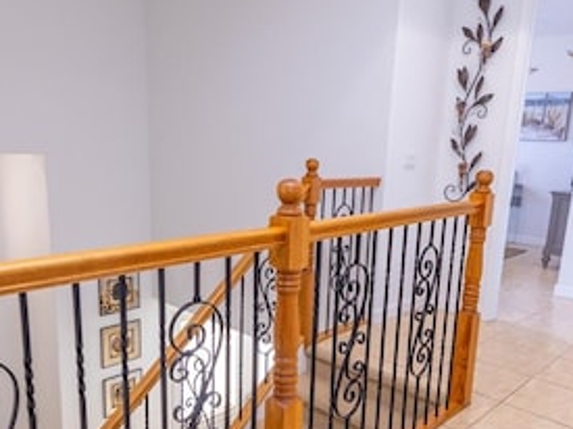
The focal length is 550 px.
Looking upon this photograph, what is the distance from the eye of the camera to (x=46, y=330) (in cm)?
531

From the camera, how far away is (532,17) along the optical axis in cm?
368

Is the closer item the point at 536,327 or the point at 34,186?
the point at 536,327

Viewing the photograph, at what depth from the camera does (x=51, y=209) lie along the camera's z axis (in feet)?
15.6

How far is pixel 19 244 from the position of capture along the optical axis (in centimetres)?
527

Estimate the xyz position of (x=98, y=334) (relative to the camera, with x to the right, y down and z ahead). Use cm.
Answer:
(-186, 121, 541)

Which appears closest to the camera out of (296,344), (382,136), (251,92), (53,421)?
(296,344)

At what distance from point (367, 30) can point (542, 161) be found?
4.84 m

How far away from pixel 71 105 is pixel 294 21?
2.07 metres

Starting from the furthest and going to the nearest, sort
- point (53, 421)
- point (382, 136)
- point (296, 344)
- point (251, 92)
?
point (53, 421)
point (251, 92)
point (382, 136)
point (296, 344)

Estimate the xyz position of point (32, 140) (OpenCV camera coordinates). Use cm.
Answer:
(-207, -57, 463)

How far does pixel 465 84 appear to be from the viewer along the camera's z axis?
12.9 feet

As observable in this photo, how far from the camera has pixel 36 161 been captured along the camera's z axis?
4.82 m

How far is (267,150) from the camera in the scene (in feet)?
14.5

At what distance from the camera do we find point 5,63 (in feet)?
14.5

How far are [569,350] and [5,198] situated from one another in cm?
510

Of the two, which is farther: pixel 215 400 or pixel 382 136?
pixel 382 136

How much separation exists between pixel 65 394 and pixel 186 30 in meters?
3.60

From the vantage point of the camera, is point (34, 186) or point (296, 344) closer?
point (296, 344)

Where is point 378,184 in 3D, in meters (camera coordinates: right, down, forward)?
(0.61, -0.18, 3.67)

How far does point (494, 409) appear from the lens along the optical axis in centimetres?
267

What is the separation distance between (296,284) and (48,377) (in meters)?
4.71

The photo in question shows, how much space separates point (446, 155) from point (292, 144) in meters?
1.14
